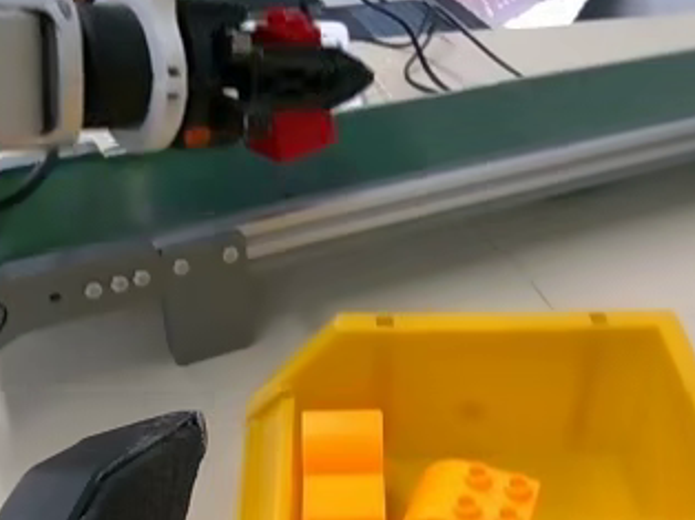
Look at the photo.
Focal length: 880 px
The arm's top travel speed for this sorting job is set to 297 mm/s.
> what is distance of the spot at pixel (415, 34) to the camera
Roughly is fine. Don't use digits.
Eighty-four centimetres.
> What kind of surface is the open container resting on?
A pale, smooth surface
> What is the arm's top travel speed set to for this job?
The top travel speed is set to 297 mm/s.
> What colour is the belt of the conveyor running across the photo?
The conveyor belt is dark green.
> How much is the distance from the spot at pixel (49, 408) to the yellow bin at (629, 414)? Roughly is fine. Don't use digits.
Twenty-six centimetres.
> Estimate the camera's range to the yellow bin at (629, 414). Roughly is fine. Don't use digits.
Thirty-six centimetres.
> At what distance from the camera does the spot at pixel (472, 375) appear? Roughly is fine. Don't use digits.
Thirty-five centimetres.
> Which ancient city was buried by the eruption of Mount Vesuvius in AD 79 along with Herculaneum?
Pompeii
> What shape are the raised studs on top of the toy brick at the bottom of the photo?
The studs are round, like short cylinders.
